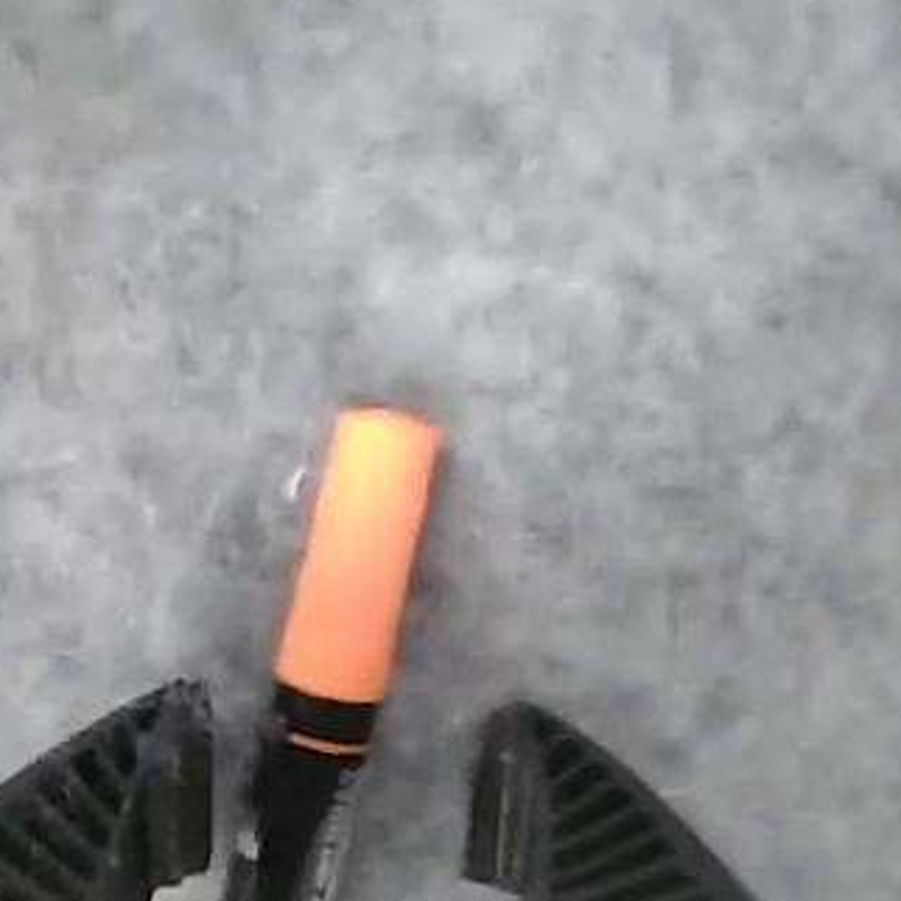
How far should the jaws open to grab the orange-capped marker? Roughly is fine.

10 mm

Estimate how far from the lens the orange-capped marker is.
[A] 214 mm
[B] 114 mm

[B] 114 mm

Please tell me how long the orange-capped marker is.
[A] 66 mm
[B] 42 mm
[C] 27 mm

[C] 27 mm

